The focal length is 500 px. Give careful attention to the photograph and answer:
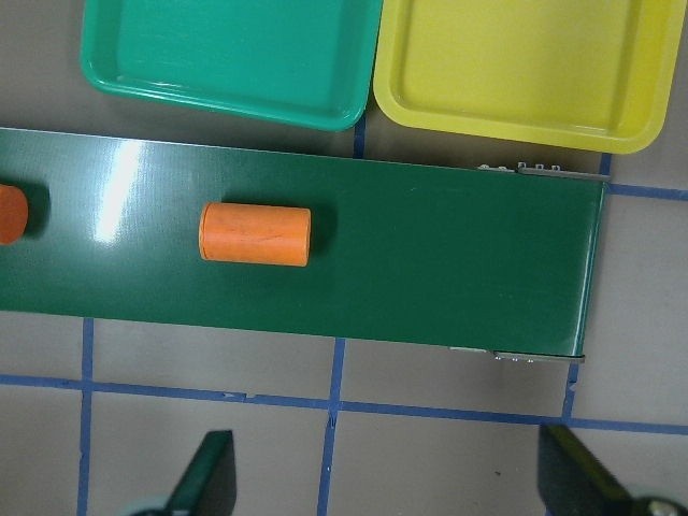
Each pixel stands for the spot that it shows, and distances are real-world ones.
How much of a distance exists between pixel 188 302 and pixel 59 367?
0.607 feet

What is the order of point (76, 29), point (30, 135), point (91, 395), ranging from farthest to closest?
point (91, 395) > point (76, 29) > point (30, 135)

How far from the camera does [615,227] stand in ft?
1.598

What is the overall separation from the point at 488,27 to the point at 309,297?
0.967ft

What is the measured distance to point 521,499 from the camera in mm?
527

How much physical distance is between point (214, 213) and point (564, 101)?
1.103 ft

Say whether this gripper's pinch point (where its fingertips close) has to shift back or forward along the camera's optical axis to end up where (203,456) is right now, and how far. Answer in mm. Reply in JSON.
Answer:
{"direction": "back", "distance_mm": 32}

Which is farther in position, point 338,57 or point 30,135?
point 338,57

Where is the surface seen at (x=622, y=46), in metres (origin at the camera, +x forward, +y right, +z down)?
(0.460, 0.256, -0.196)

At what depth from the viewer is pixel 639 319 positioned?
501 millimetres

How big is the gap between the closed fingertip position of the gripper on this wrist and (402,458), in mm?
390

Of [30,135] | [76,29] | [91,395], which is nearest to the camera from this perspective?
[30,135]

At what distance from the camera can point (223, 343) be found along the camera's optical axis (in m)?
0.496

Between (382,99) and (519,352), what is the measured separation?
249 millimetres

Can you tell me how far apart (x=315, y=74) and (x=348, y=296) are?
0.676 ft

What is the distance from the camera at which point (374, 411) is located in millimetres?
508

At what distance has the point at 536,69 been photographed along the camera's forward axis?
18.23 inches

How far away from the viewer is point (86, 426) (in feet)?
1.661

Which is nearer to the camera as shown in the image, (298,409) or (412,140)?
(412,140)

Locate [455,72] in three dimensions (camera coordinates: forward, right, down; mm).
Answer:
(462, 101, -171)

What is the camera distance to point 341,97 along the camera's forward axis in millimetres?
460

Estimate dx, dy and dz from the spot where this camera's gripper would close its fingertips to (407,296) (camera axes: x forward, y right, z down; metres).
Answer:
(0.261, 0.040, -0.026)

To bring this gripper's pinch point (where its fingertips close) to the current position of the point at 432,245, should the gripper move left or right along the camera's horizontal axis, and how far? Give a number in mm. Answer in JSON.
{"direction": "right", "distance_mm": 60}

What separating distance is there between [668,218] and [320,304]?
13.81 inches

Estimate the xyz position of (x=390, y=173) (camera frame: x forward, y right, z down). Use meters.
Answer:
(0.407, 0.036, -0.069)

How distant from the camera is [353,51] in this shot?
0.452 meters

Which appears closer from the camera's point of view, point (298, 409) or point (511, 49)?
point (511, 49)
